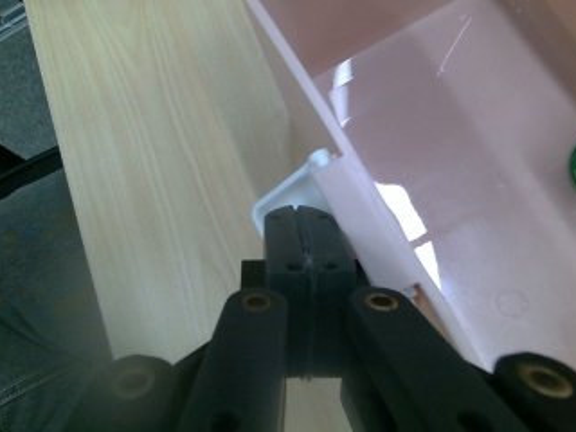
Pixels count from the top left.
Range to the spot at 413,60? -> About 22.3 cm
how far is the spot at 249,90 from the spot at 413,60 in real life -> About 9.5 cm
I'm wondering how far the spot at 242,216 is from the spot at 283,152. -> About 4.4 cm
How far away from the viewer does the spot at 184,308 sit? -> About 22.1 cm
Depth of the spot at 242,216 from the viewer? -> About 22.4 cm
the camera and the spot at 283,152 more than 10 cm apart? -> Yes
